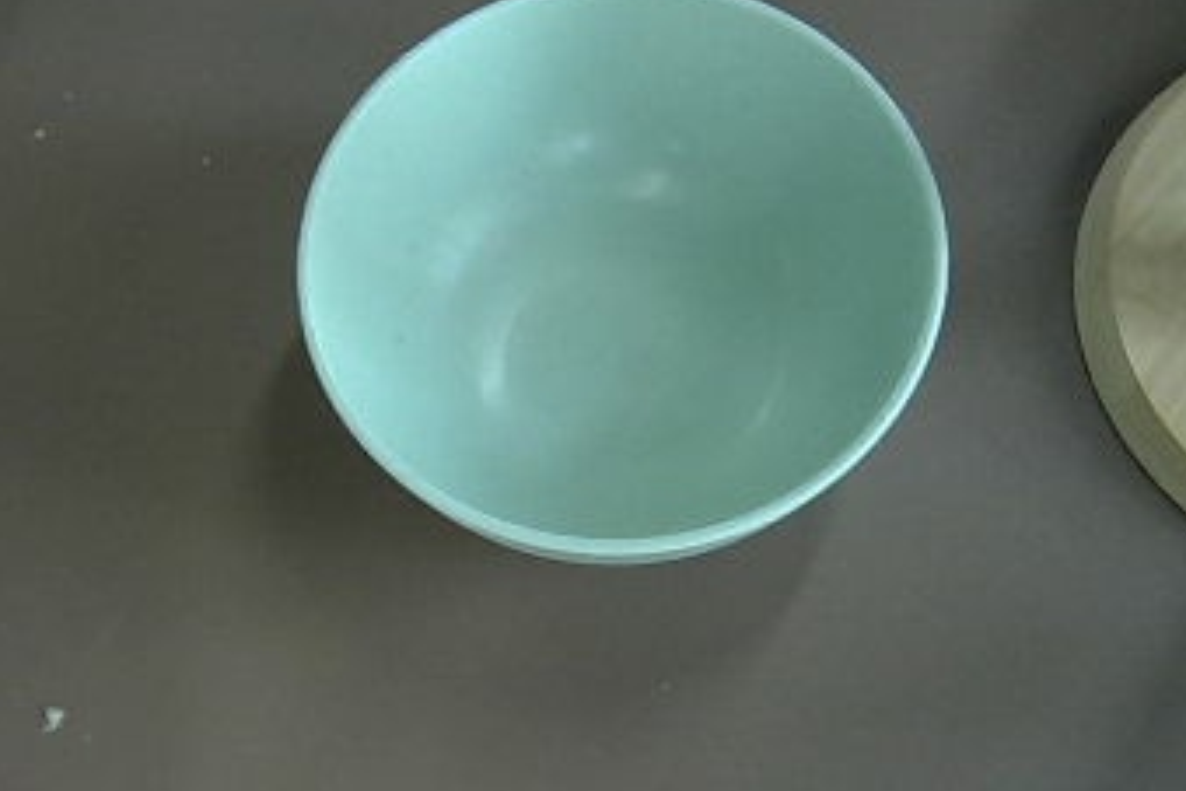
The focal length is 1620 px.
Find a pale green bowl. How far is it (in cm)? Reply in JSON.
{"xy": [627, 243], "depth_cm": 38.5}
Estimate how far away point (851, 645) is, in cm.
36.4
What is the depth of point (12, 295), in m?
0.41
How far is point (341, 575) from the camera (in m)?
0.38
